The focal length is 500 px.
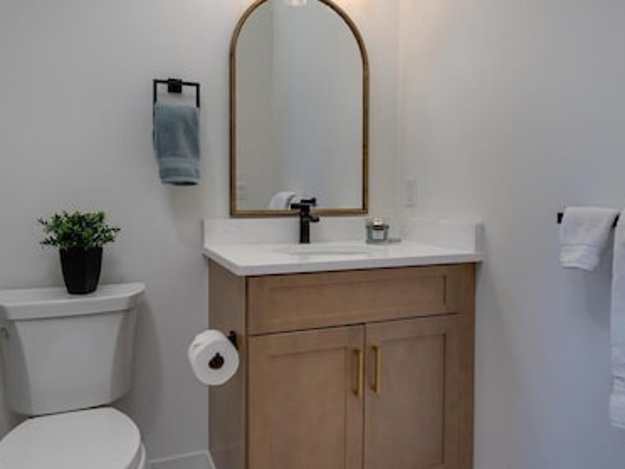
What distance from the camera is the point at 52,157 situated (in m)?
1.72

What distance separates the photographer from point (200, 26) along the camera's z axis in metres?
1.87

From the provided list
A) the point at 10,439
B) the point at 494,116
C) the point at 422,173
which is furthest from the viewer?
the point at 422,173

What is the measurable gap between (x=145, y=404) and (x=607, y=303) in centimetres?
158

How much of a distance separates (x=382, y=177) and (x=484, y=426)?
106 centimetres

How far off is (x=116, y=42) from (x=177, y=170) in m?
0.52

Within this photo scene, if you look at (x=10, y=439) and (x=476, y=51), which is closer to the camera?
(x=10, y=439)

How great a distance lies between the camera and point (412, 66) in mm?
2118

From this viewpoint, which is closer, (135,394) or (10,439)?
(10,439)

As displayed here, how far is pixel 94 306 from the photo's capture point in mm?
1609

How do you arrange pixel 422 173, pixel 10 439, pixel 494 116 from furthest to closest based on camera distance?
pixel 422 173 → pixel 494 116 → pixel 10 439

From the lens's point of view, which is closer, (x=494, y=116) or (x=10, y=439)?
(x=10, y=439)

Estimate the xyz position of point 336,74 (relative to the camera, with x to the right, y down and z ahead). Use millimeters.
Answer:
(105, -683, 2104)

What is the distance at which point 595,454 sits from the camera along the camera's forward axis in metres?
1.40

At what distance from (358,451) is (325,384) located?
0.26 metres

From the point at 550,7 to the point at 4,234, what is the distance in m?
1.88

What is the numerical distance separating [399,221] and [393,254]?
56cm

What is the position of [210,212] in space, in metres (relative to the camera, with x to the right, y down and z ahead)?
(-0.39, -0.09, 1.94)

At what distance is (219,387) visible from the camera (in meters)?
1.82

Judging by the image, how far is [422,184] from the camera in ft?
6.82

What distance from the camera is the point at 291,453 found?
1.56m

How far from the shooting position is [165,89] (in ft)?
6.03

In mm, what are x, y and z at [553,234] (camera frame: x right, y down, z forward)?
(723, -2, 1499)
